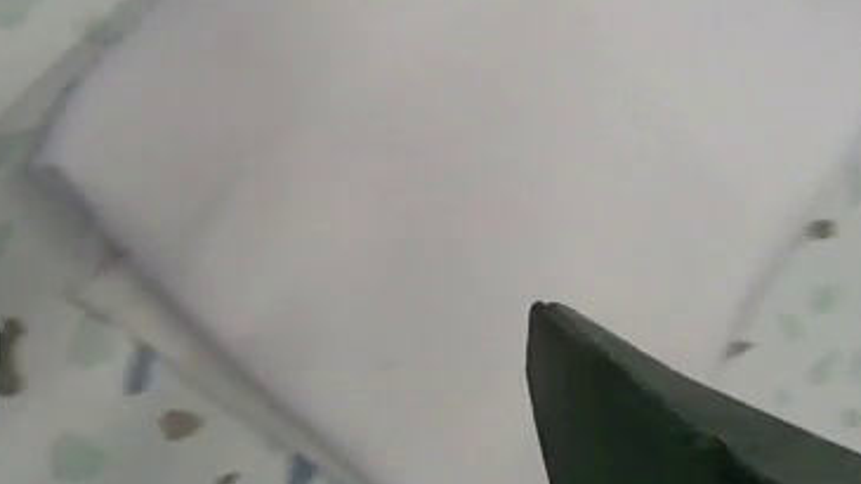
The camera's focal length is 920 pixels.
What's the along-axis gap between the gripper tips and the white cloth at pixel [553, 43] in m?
0.137 m from the fingertips.
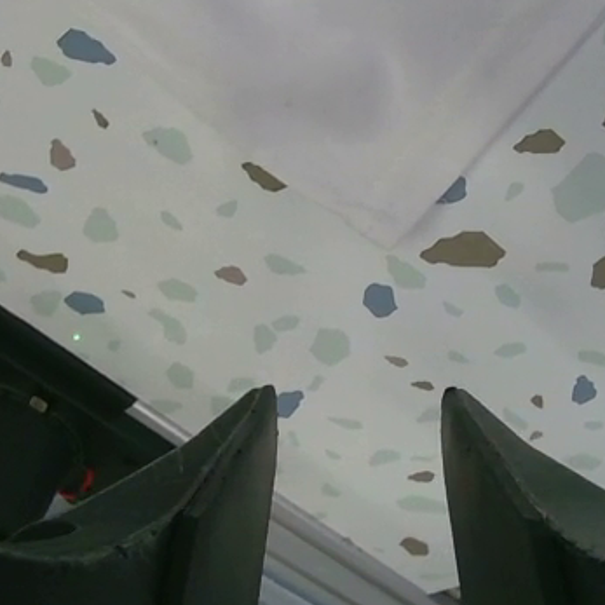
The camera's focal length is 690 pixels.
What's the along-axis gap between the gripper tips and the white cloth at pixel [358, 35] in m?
0.091 m from the fingertips.
